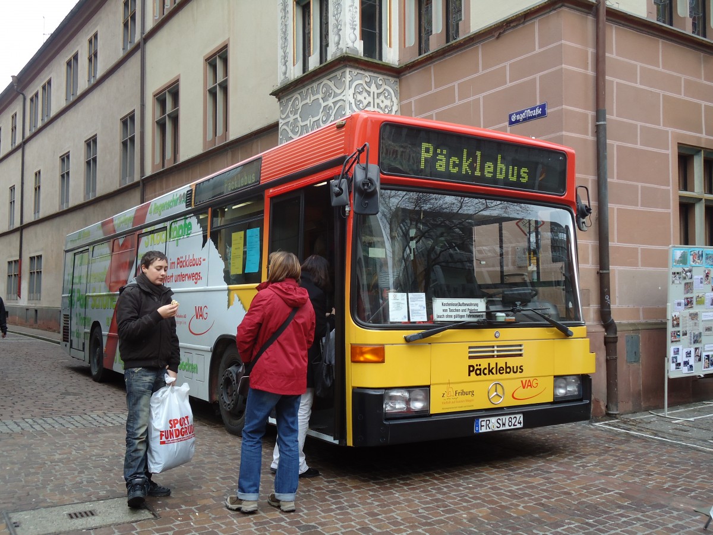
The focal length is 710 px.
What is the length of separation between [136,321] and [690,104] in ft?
28.5

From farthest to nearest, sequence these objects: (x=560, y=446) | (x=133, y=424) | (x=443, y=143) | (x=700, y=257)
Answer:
(x=700, y=257)
(x=560, y=446)
(x=443, y=143)
(x=133, y=424)

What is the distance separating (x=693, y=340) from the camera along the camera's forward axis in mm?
9031

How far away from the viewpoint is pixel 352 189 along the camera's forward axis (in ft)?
17.9

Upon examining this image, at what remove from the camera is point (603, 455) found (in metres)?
6.75

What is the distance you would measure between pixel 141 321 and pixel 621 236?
6.63m

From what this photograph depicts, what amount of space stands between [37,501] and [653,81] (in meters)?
9.00

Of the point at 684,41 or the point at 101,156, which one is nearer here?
the point at 684,41

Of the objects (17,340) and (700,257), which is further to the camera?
(17,340)

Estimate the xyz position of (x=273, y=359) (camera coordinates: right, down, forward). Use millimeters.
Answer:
(-558, 618, 4812)

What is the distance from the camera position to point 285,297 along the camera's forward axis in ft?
16.0

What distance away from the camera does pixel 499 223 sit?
6.16 m

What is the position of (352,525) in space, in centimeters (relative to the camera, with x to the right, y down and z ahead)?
(-3, 168, 467)

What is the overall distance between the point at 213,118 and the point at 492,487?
14.5 meters

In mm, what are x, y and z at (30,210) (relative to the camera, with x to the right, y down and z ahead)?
(-15331, -2697, 33625)

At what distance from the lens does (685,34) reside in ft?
33.3

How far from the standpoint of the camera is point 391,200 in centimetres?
565

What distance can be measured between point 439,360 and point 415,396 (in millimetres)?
347

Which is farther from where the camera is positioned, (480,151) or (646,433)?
(646,433)

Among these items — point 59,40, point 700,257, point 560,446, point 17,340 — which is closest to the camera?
point 560,446

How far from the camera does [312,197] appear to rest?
6273 millimetres

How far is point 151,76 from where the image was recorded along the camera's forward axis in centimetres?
2164

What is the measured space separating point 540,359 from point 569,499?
132 centimetres
